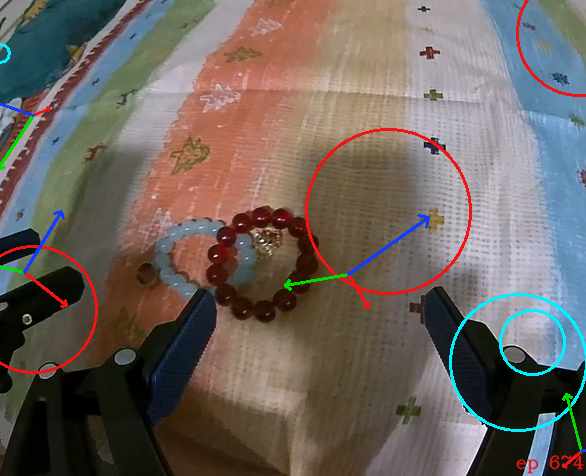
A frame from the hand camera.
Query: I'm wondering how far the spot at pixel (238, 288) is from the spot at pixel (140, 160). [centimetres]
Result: 16.4 cm.
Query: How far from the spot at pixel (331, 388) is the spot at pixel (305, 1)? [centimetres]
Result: 42.0 cm.
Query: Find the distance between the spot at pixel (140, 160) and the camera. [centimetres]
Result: 25.7 cm.
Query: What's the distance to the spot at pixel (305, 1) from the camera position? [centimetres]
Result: 31.4 cm.
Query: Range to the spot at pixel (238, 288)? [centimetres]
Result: 19.0 cm.
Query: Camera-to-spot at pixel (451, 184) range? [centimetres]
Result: 18.4 cm.
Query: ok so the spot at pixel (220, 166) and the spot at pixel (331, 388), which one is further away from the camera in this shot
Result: The spot at pixel (220, 166).
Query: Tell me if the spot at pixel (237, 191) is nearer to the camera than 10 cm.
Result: No.
